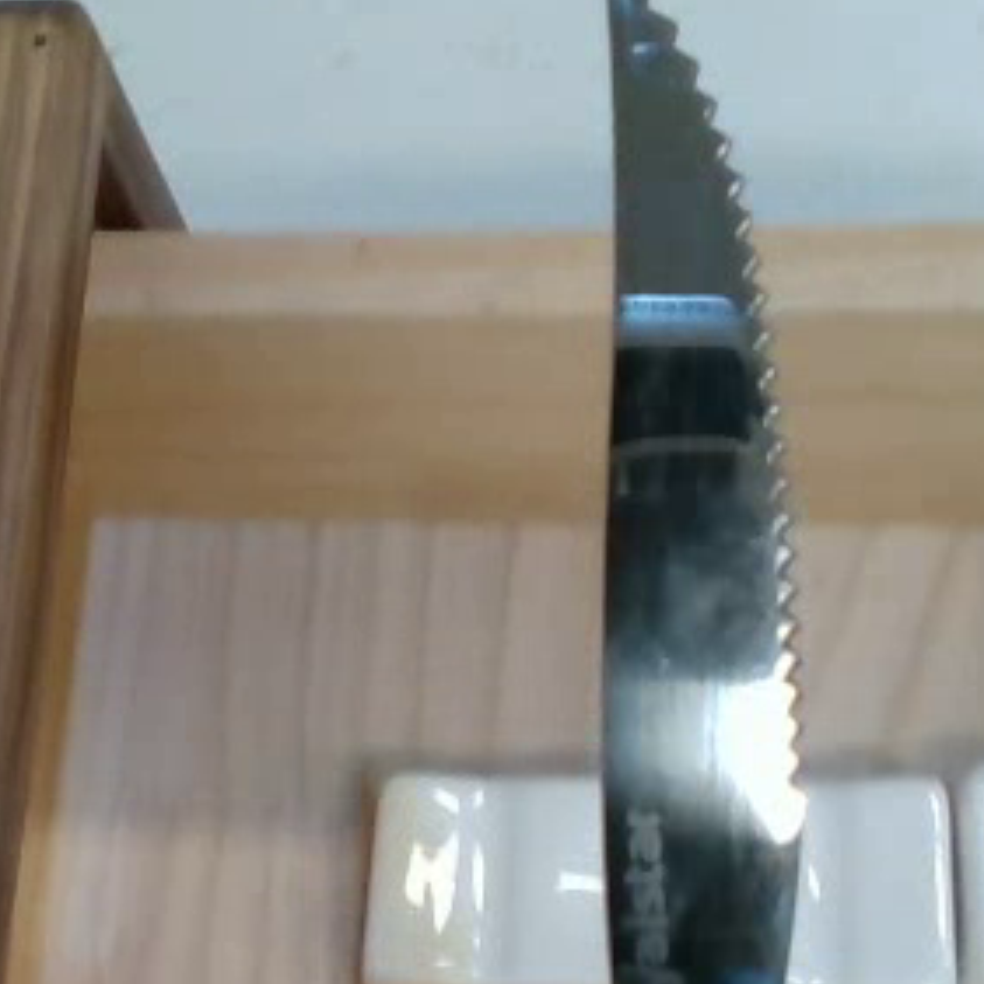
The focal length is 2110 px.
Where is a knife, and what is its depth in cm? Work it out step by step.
Position in the image: (698, 660)
Opposite edges: (604, 672), (793, 672)
Size in the image = 793 - 604 = 189 px
True size: about 1.5 cm
Depth = focal length * true size / size in the image = 2110 * 1.5 / 189 = 16.7 cm
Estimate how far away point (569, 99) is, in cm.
47.5
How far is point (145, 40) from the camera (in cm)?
50.0
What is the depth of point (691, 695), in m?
0.169
